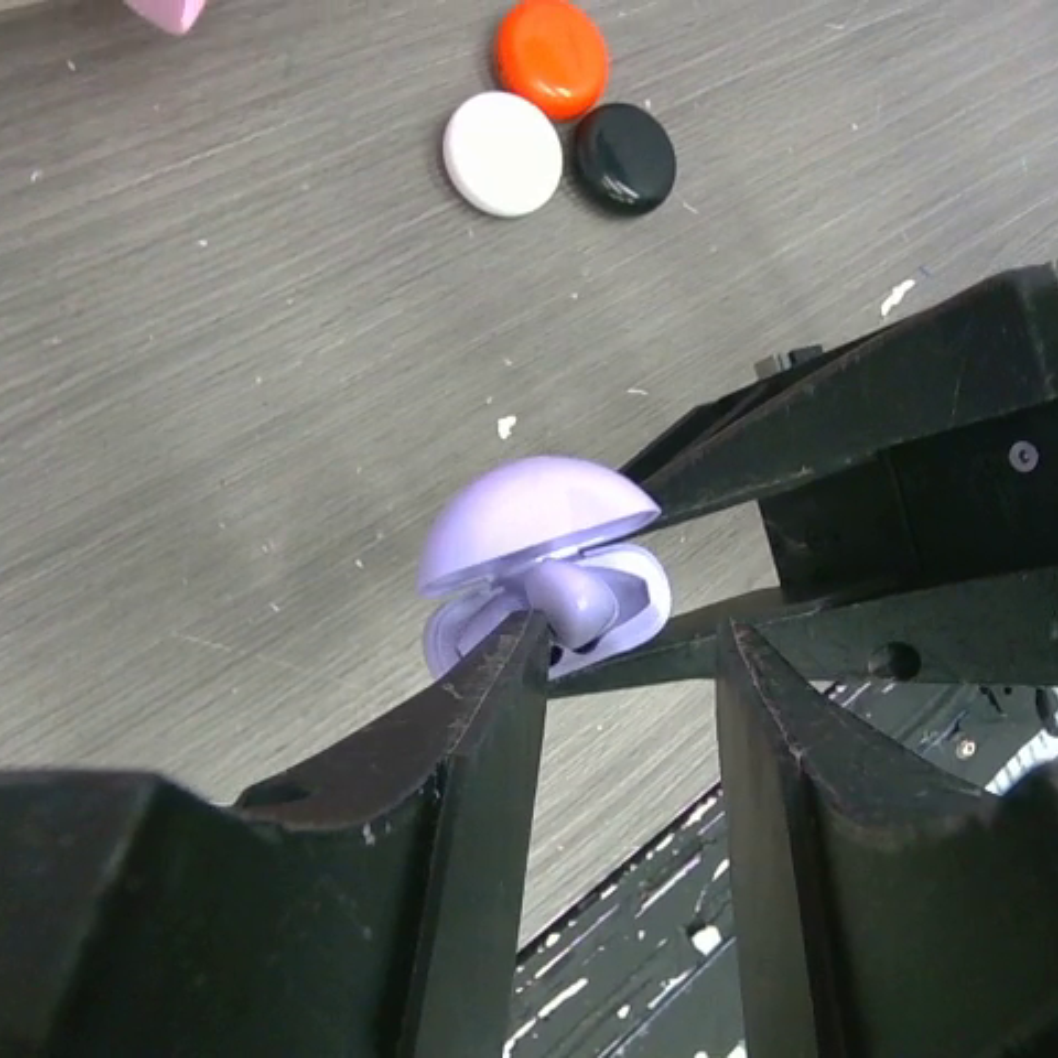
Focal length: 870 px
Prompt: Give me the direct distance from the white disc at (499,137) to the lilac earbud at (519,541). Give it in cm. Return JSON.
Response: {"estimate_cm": 26.4}

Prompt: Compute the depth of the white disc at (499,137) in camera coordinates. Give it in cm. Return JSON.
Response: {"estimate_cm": 35.1}

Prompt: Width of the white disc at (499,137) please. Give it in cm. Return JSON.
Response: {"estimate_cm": 4.8}

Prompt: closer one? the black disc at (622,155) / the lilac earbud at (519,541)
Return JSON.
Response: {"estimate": "lilac earbud"}

